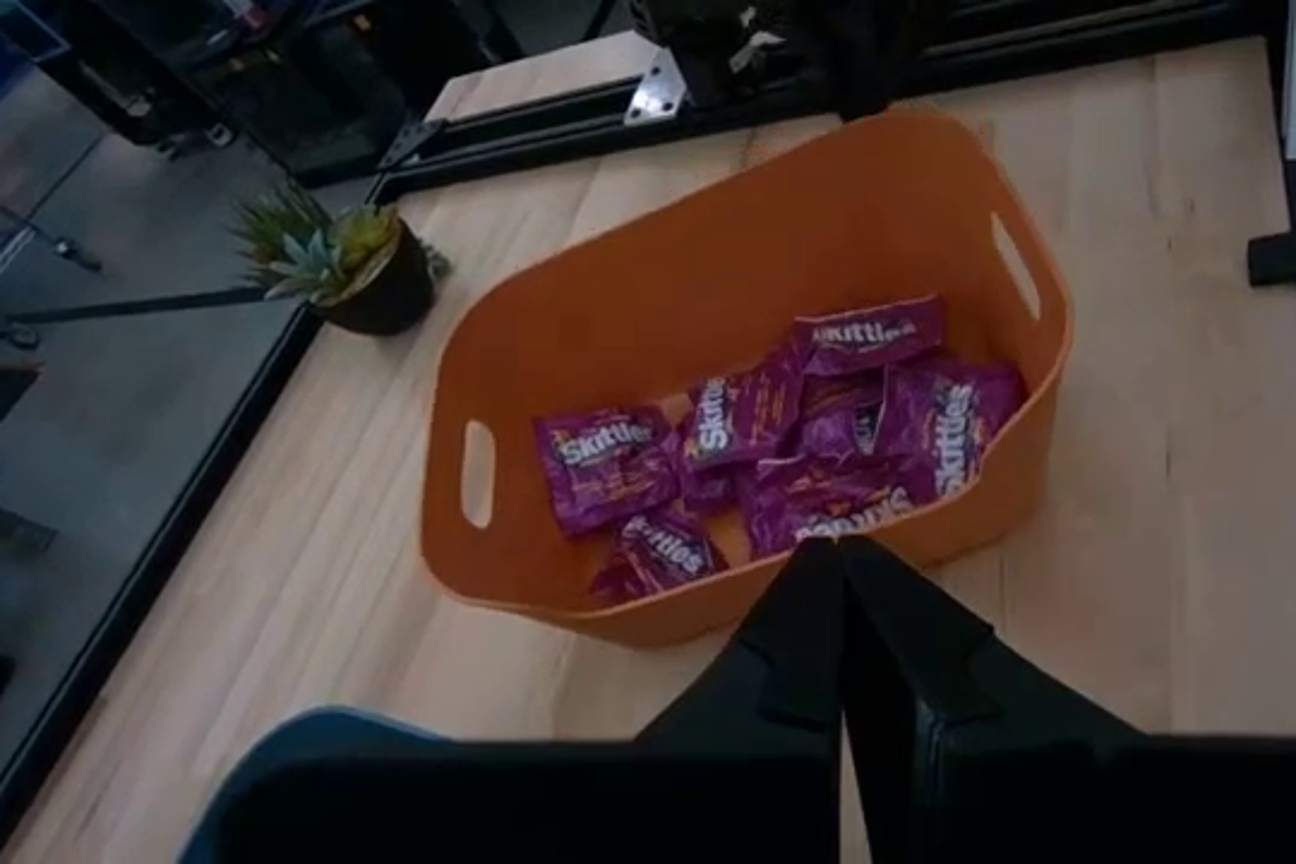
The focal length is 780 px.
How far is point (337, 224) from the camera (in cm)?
58.6
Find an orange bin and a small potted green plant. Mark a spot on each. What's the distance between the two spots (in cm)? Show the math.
Orange bin: pixel (879, 217), depth ≈ 39.2 cm
Small potted green plant: pixel (346, 262), depth ≈ 57.1 cm
Difference in the image plane ≈ 36.5 cm
Depth difference = 57.1 − 39.2 = 17.9 cm
Straight-line distance = √(difference in the image plane² + depth difference²) = √(36.5² + 17.9²) = 40.7 cm
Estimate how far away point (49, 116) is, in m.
3.637
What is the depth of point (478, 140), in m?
0.737
